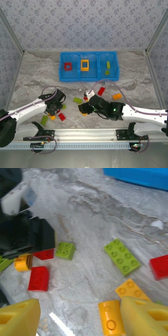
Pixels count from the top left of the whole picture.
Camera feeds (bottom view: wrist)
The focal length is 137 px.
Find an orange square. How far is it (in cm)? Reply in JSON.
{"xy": [131, 289], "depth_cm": 20.7}
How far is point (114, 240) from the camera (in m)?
0.25
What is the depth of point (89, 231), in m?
0.30
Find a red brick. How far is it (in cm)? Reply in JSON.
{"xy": [38, 278], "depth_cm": 26.9}
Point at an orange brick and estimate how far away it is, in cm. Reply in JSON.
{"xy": [110, 320], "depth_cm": 18.9}
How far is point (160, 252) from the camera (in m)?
0.23
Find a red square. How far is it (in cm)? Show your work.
Position in the image: (164, 266)
Edge pixels: (161, 256), (167, 277)
Span in the image = √((167 − 161)² + (277 − 256)²) = 22 px
Real span ≈ 3.3 cm
Distance = focal length × real span / span in the image = 137 × 3.3 / 22 = 20.5 cm
